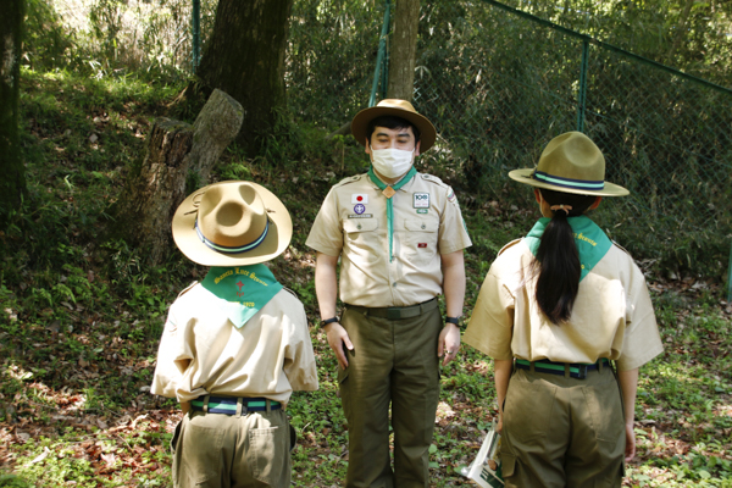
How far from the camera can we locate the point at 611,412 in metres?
2.44

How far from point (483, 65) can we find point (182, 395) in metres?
6.38

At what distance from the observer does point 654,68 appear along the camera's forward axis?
24.7ft

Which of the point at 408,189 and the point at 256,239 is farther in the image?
the point at 408,189

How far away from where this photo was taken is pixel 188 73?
7891 millimetres

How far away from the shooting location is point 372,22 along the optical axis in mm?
8148

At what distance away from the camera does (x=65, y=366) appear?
4.33 meters

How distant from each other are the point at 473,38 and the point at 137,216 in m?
4.69

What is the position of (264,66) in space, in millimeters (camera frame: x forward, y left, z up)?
(6980, 1169, 2038)

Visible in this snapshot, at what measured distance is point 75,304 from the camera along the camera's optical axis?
4914 mm

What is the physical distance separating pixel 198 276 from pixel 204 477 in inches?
140

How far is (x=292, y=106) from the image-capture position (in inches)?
319

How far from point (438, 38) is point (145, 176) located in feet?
14.3

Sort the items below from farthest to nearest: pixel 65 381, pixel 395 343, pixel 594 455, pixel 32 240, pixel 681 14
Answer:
pixel 681 14 → pixel 32 240 → pixel 65 381 → pixel 395 343 → pixel 594 455

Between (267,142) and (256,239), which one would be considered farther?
(267,142)

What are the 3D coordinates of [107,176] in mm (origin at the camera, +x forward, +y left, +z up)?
(6215, 2637, 692)

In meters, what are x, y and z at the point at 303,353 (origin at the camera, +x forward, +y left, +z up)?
(2.46, 0.25, -0.44)

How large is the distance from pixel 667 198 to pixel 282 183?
4.79 m

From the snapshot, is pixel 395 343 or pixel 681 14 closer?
pixel 395 343

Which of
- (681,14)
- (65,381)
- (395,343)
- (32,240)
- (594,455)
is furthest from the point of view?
(681,14)

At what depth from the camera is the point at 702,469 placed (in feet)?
12.9

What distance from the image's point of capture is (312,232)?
128 inches

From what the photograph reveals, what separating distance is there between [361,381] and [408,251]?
2.31ft
